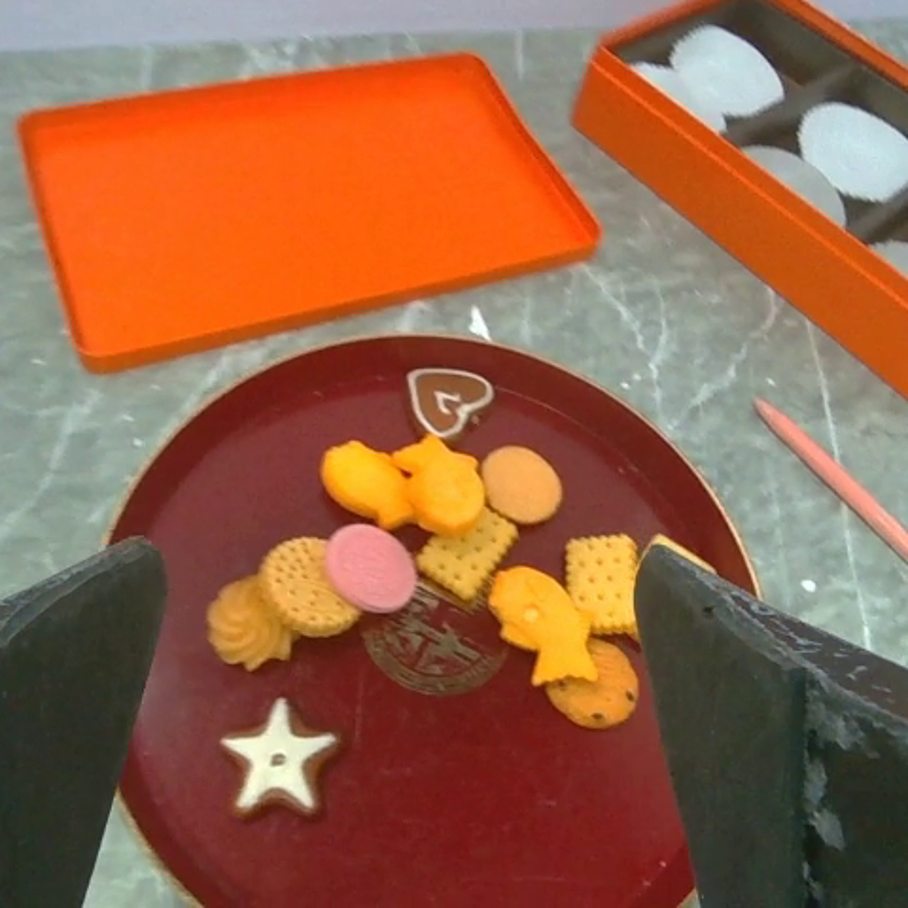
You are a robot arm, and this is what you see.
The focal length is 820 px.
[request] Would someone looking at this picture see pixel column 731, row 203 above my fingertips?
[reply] Yes.
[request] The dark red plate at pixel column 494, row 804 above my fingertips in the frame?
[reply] No.
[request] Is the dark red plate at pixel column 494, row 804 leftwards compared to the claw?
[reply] No.
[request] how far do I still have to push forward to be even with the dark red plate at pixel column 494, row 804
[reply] About 2.3 centimeters.
